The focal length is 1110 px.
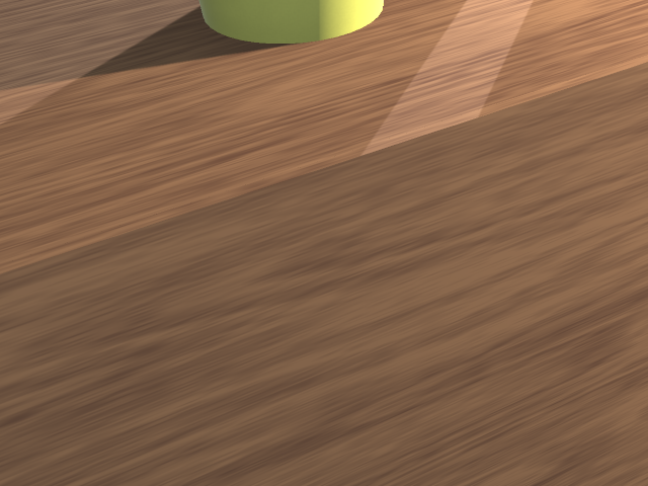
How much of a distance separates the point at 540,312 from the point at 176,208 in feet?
0.477

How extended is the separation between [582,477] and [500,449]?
56 millimetres

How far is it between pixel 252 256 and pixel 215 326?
0.073 feet

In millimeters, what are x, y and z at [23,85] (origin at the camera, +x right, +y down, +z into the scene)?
(-94, -49, 349)

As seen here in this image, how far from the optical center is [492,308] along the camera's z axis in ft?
1.176

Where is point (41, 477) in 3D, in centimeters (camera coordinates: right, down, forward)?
(-7.5, 6.2, 29.6)

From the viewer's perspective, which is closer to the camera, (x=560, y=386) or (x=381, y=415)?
(x=381, y=415)

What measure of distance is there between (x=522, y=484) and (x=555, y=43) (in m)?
0.165

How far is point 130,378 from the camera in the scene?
296 mm

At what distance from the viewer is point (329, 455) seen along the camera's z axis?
1.153ft

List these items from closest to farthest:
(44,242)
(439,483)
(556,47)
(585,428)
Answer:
(44,242)
(556,47)
(439,483)
(585,428)

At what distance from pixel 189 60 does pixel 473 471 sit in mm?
174

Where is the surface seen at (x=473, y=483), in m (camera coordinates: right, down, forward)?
(0.054, 0.086, 0.398)

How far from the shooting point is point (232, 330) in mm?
306

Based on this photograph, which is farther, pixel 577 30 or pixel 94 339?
pixel 577 30

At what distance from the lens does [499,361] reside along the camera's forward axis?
0.373 m

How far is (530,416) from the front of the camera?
0.397 meters

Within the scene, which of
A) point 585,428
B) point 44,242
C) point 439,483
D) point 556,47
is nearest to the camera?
point 44,242

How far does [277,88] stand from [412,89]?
41mm

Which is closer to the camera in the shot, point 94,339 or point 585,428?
point 94,339

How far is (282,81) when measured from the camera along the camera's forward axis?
0.342 metres

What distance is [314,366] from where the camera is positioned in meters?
0.329

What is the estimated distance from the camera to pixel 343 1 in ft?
1.188
